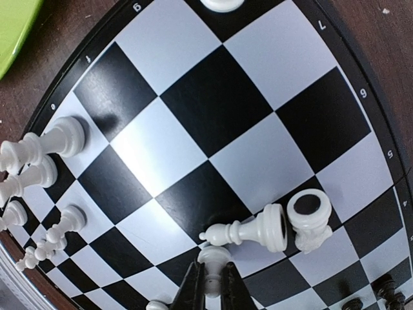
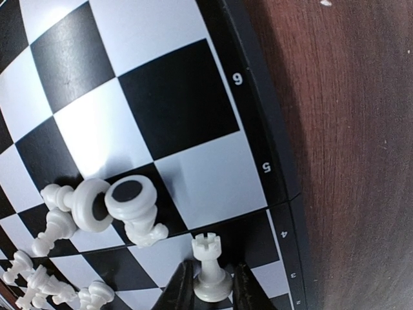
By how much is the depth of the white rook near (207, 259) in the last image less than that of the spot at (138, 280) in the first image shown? 1.4 inches
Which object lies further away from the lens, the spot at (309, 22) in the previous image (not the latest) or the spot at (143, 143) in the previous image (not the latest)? the spot at (143, 143) in the previous image (not the latest)
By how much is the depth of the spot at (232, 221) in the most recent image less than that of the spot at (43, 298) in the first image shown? 4.3 inches
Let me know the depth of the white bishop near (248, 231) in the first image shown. 3.2 inches
